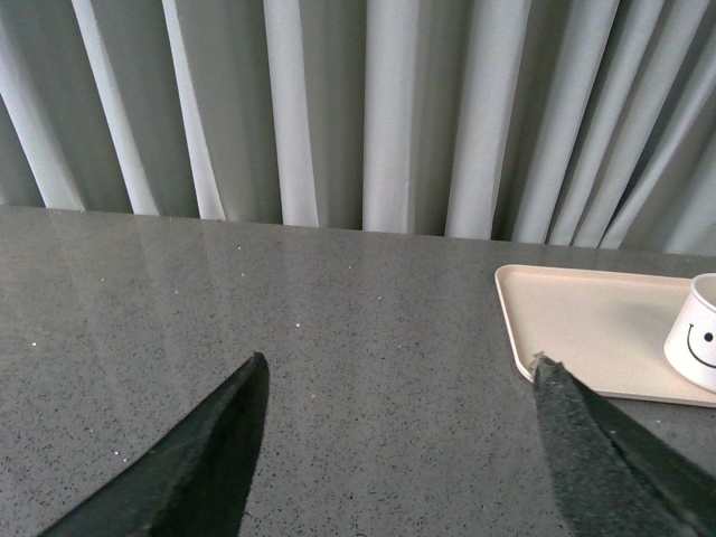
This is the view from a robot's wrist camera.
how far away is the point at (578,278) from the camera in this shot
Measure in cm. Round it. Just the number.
59
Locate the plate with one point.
(582,324)
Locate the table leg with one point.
not in the image
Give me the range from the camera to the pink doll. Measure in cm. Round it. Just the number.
not in the image
